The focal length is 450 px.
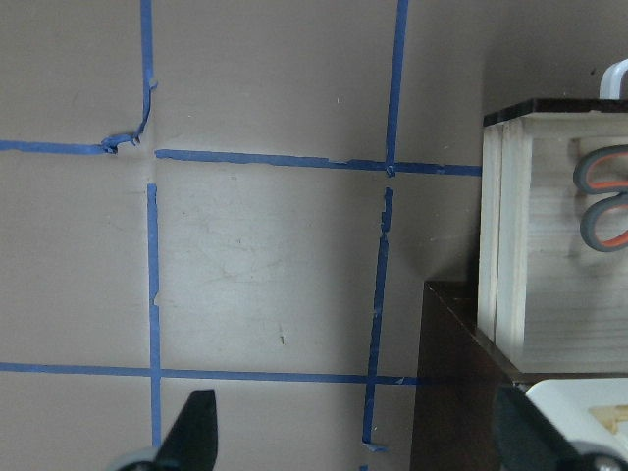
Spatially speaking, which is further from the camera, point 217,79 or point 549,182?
point 217,79

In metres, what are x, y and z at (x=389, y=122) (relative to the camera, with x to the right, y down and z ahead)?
(0.072, -0.114, 0.462)

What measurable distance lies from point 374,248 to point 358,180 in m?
0.07

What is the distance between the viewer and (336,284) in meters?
0.49

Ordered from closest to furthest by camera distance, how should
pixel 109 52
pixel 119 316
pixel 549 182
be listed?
pixel 549 182, pixel 109 52, pixel 119 316

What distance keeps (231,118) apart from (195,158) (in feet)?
0.18

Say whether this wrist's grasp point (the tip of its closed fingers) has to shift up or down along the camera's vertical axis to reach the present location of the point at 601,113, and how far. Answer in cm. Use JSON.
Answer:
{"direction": "up", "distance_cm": 15.3}

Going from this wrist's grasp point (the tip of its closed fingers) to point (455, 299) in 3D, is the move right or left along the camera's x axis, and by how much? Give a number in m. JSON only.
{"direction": "right", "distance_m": 0.125}

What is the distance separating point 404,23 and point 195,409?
42.4 centimetres

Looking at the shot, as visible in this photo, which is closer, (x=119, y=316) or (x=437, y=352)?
(x=437, y=352)

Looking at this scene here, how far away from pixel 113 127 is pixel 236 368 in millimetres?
285

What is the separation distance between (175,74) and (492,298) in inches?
14.33

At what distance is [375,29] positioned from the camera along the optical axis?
0.45 metres

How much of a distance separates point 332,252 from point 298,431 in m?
0.21

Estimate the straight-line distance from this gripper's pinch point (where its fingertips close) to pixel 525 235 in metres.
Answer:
0.26

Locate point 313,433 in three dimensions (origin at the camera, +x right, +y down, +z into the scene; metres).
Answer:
(-0.005, 0.227, 0.518)

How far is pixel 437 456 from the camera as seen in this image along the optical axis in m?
0.45

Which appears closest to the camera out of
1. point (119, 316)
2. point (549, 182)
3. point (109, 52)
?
point (549, 182)

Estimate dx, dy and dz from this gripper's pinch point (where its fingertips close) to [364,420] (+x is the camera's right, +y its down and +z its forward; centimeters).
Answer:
(4.1, 15.4, 35.8)

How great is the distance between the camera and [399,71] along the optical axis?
0.45 metres

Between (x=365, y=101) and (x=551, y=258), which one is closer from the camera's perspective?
(x=551, y=258)

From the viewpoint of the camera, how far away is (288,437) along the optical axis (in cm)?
51.8

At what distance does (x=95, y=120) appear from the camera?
1.486 ft

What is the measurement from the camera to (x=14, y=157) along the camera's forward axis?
45.7 cm

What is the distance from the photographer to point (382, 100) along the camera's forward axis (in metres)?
0.46

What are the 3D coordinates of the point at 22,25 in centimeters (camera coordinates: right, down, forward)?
(-28.6, -20.3, 43.5)

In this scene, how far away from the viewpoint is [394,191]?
47.5cm
